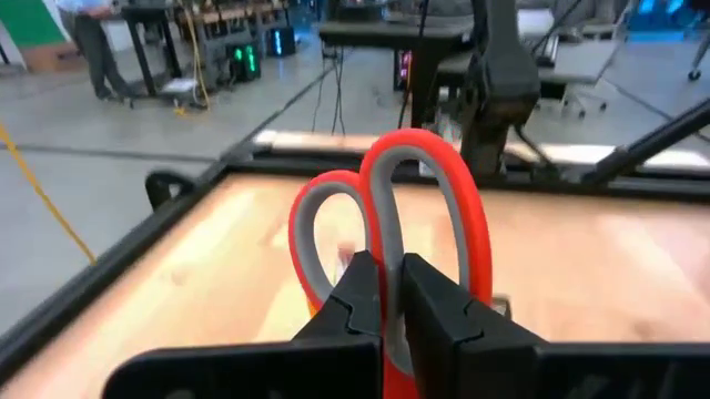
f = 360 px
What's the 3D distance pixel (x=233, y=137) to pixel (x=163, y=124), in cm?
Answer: 80.9
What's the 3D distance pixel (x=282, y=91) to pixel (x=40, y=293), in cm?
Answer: 309.0
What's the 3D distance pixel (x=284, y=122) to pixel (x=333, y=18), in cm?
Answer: 224.0
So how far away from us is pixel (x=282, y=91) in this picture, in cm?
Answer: 404.9
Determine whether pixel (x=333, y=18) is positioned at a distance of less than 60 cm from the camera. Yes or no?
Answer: No.
